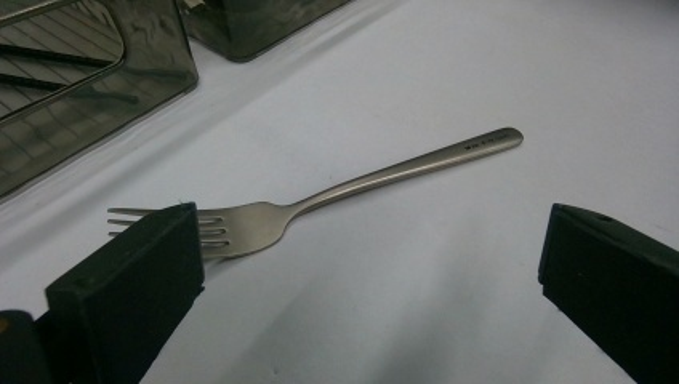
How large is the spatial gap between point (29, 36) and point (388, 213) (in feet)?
0.828

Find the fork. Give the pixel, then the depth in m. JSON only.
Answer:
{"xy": [321, 196], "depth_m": 0.153}

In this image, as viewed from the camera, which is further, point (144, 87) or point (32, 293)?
point (144, 87)

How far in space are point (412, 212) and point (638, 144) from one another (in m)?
0.141

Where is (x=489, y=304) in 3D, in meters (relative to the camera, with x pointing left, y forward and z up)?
(-0.057, 0.131, -0.043)

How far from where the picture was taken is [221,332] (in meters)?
0.120

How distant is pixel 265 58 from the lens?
222mm

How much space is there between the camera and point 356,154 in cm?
17.5

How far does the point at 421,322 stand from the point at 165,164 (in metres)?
0.134

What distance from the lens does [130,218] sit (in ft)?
0.476

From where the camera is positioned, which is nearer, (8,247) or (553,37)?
(8,247)

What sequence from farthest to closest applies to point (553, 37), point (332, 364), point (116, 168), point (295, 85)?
point (553, 37)
point (295, 85)
point (116, 168)
point (332, 364)

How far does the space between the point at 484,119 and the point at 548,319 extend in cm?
11.2

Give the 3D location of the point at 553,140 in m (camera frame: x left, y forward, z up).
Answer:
(-0.117, 0.189, 0.029)

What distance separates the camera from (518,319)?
128 millimetres

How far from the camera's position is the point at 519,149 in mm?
183

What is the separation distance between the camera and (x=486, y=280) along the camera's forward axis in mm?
136

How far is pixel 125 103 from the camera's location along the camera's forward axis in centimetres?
16.9
